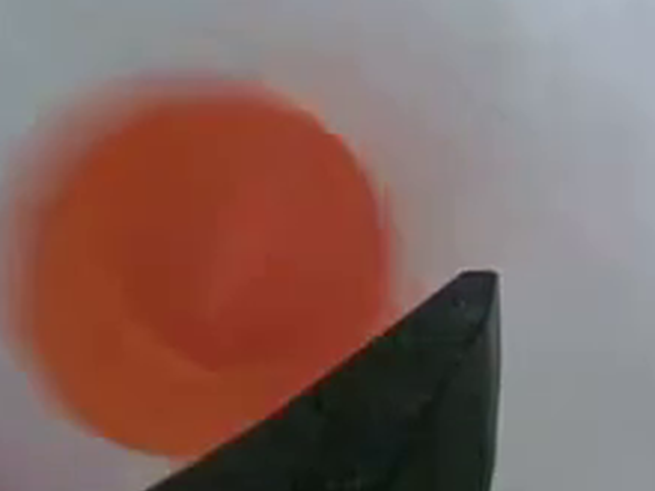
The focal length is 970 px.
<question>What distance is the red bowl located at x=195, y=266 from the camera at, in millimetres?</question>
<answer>373 mm</answer>
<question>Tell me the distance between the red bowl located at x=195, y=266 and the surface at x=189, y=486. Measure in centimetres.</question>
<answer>30.6 cm</answer>
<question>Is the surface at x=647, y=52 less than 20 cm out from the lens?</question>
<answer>No</answer>
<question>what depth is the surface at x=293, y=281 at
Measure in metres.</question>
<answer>0.369 m</answer>
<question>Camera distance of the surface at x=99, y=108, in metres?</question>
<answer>0.370 m</answer>
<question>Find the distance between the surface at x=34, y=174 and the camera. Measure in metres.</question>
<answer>0.377 m</answer>
